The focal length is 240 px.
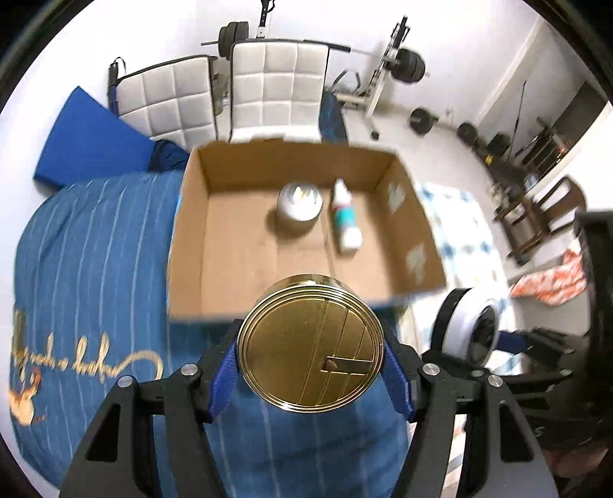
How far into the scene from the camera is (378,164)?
387 millimetres

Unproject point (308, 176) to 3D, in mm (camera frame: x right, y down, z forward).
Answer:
(-1, -148, 400)

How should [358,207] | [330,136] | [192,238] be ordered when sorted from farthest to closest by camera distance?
1. [330,136]
2. [358,207]
3. [192,238]

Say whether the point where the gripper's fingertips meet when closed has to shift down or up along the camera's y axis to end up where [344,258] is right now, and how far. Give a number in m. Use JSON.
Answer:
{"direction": "up", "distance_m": 0.036}

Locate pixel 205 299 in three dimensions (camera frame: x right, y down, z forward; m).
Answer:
(-0.148, 0.057, 0.312)

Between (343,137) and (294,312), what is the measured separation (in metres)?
1.50

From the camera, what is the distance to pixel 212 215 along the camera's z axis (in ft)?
1.20

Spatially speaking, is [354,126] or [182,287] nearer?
[182,287]

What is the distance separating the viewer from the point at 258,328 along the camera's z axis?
0.10m

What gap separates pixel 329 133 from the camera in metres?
1.33

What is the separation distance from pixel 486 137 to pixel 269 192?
123.28 inches

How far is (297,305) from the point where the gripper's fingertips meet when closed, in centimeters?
3.6

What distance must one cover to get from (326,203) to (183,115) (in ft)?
2.29

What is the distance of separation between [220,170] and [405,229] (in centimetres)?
31.8

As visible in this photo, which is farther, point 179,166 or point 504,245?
point 504,245

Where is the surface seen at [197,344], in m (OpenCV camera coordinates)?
(-0.154, 0.119, 0.285)

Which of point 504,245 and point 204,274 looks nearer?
point 204,274

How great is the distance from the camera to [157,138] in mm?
689

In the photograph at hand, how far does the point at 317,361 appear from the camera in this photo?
0.319ft

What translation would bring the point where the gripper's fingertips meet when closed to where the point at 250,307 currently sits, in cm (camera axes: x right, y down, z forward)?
(-8.2, 3.3, 19.0)

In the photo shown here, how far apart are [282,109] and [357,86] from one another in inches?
49.35

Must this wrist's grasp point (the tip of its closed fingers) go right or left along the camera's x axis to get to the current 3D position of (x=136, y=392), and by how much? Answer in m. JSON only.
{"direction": "left", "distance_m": 0.060}

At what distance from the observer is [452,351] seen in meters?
0.13

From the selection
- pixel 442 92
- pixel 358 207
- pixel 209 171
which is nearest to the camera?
pixel 209 171

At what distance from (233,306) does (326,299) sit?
251mm

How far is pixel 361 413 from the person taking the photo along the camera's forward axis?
0.28m

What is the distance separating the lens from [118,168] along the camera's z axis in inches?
19.78
